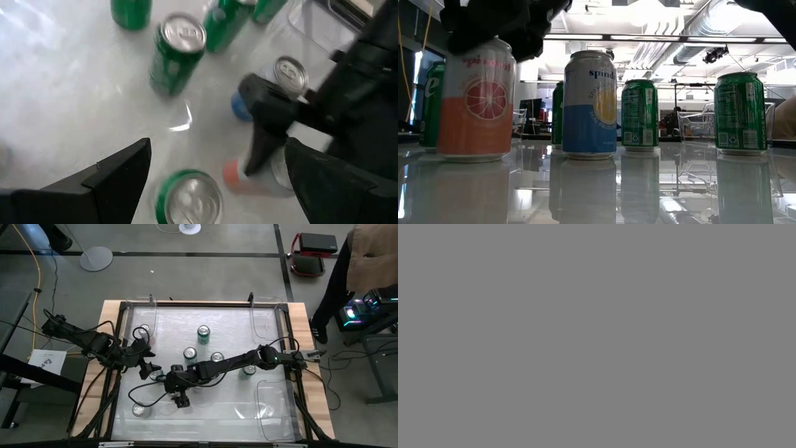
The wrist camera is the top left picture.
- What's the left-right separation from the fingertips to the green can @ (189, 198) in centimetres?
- I'd say 2.0 cm left.
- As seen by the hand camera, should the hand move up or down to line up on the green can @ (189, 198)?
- It's down.
